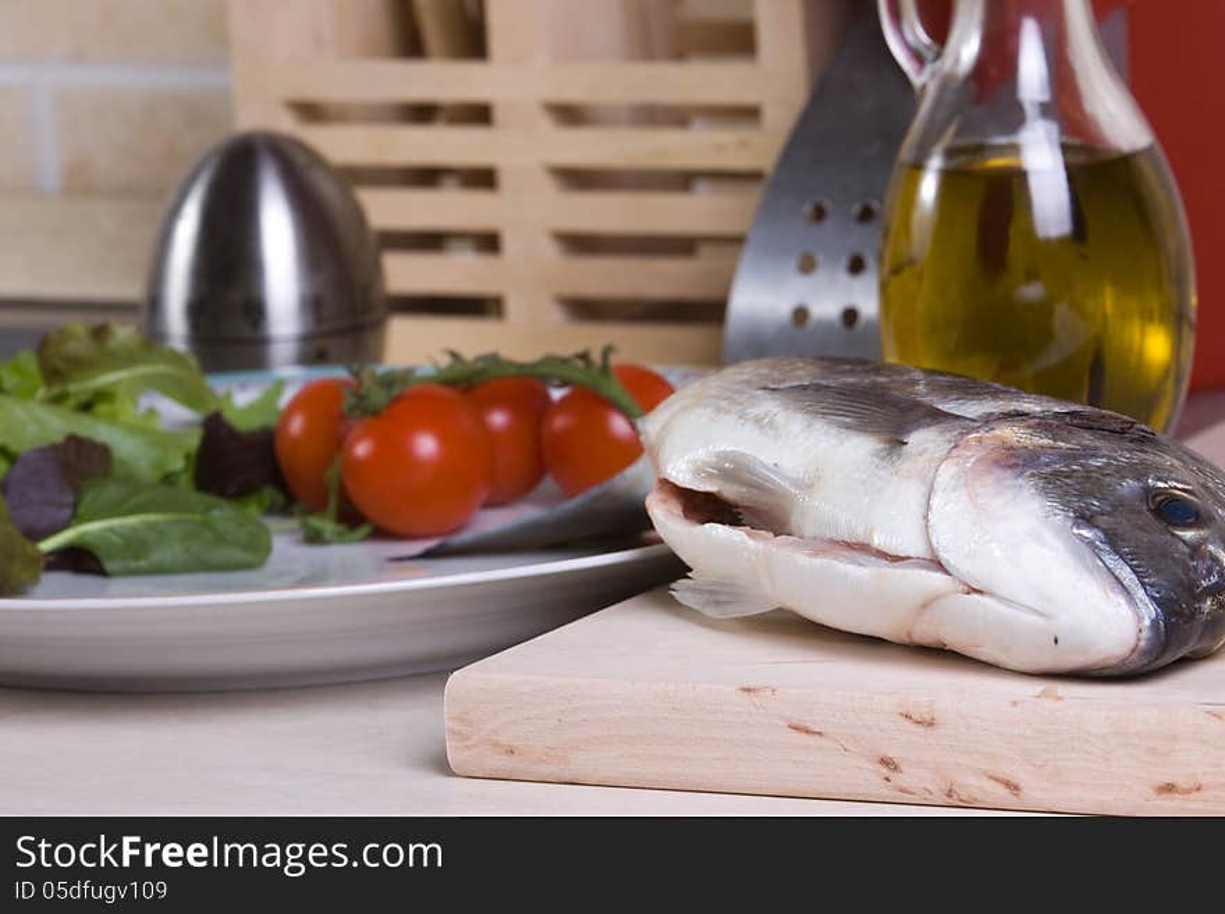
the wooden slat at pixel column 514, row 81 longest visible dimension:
165 millimeters.
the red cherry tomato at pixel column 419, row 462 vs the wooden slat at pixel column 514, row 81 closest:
The red cherry tomato.
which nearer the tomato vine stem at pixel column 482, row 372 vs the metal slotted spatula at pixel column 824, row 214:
The tomato vine stem.
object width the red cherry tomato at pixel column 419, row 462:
31 millimeters.
